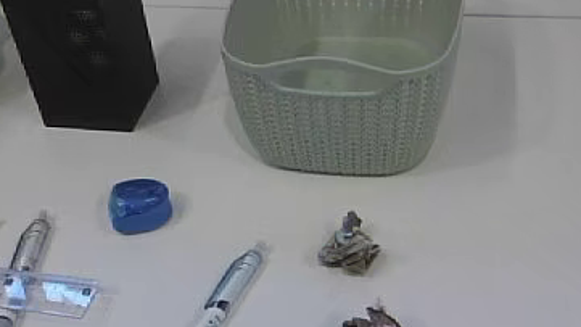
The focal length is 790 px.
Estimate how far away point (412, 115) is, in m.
0.501
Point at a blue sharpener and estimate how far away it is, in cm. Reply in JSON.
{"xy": [140, 203], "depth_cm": 50.8}
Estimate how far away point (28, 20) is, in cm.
54.6
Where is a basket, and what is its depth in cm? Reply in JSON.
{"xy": [340, 31], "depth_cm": 67.2}
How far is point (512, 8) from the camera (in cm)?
69.5
